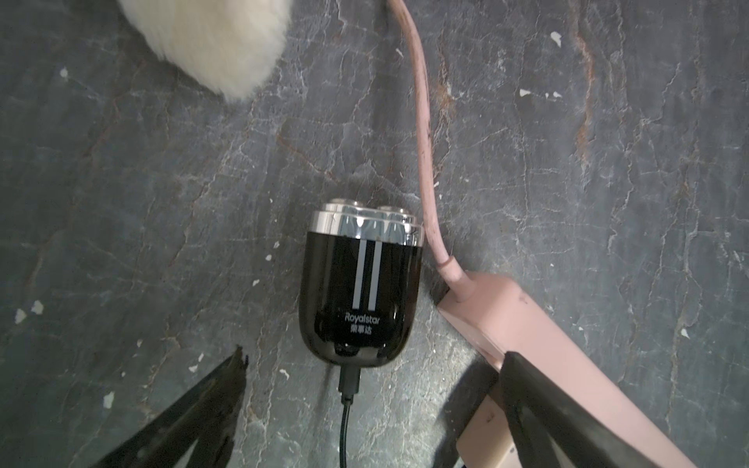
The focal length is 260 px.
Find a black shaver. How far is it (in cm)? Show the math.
Position in the image: (362, 254)
Edges: (302, 277), (417, 291)
Span in pixels = √((417 - 302)² + (291 - 277)²) = 116 px
True span ≈ 5.0 cm
Distance from the camera = focal length × true span / span in pixels = 260 × 5.0 / 116 = 11.2 cm
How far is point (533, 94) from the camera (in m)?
0.167
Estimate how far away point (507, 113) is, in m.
0.163
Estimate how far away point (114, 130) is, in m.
0.127
